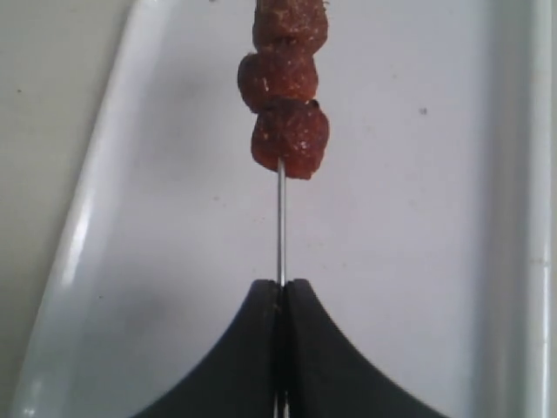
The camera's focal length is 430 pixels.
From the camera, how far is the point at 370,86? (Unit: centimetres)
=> Measured from the camera, the point at 370,86 is 18.4cm away.
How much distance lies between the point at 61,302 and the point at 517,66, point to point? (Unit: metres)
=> The straight-line distance between the point at 61,302 and the point at 517,66 is 0.212m.
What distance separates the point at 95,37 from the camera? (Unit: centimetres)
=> The point at 95,37 appears at a camera distance of 24.9cm.
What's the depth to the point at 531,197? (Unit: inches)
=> Measured from the camera, the point at 531,197 is 5.8in away.
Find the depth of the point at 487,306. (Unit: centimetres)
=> The camera sees the point at 487,306 at a depth of 14.6cm.
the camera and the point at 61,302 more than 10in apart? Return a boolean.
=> False
